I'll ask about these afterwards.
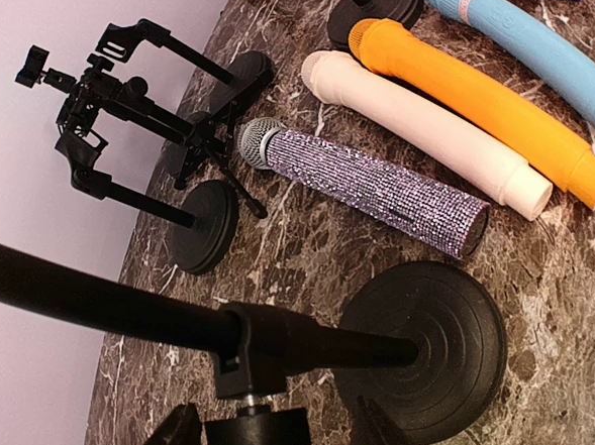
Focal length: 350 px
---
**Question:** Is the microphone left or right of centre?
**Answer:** right

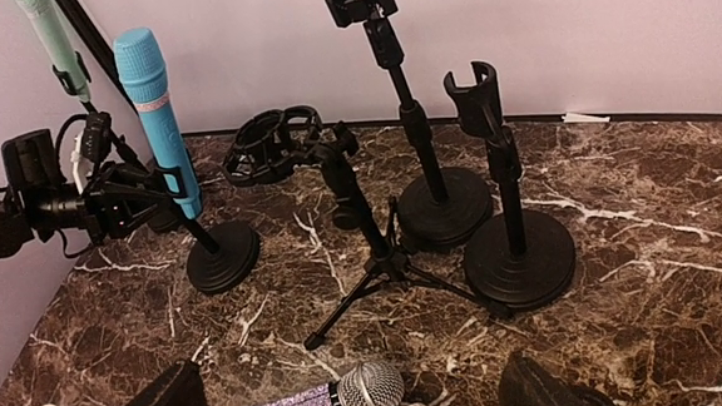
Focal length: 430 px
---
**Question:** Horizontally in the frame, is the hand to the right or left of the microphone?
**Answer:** right

